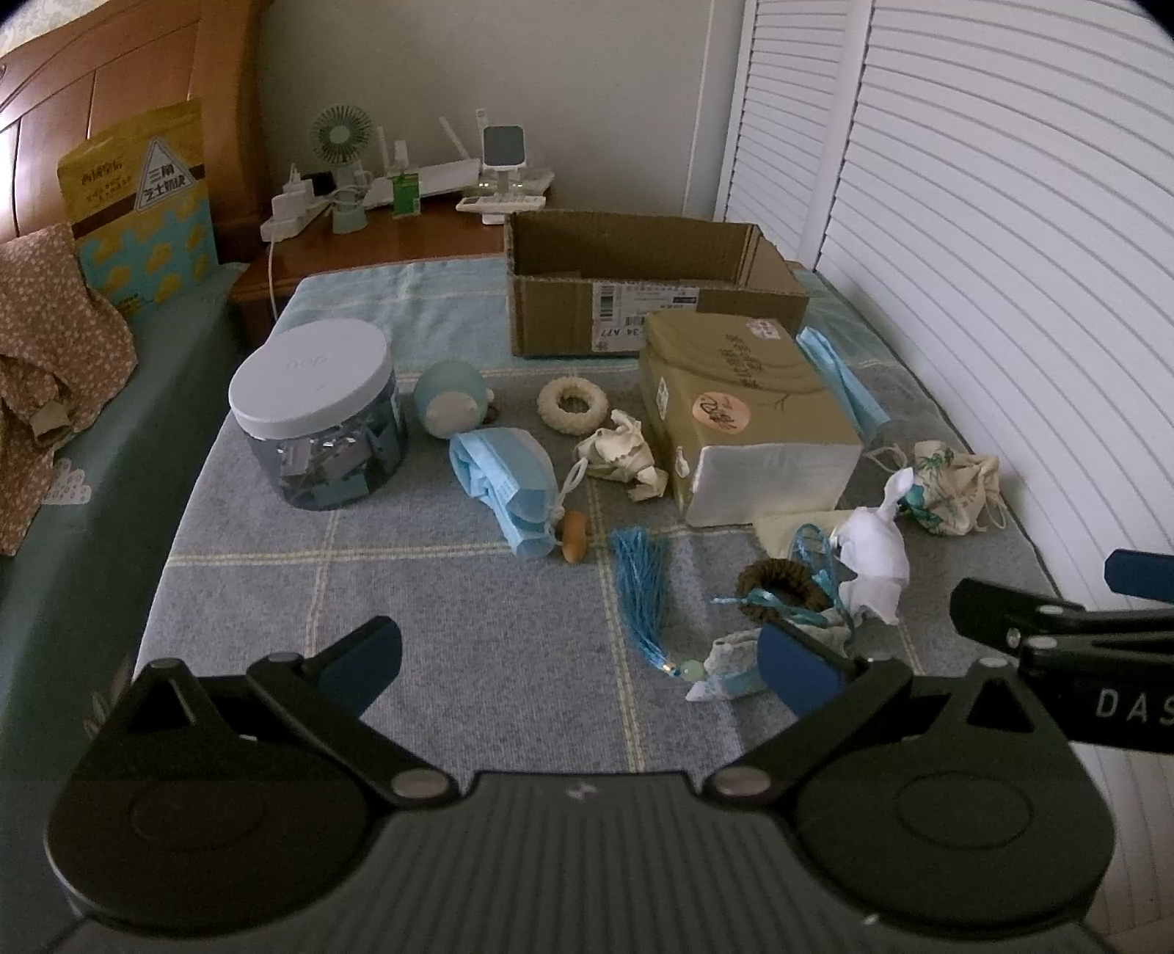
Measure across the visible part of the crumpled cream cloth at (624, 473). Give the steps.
Physical size ~ 4.6 cm
Edges: (603, 427), (638, 501)
Apparent size = sqrt((638 - 603)**2 + (501 - 427)**2) = 82 px
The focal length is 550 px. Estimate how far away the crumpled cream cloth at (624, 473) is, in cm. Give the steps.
Distance from the camera = focal length * physical size / apparent size = 550 * 4.6 / 82 = 30.9 cm
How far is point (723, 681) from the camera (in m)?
0.216
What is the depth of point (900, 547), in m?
0.250
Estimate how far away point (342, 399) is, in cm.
25.5
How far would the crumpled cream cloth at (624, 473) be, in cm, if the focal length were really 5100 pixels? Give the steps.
Distance from the camera = focal length * physical size / apparent size = 5100 * 4.6 / 82 = 286.1 cm
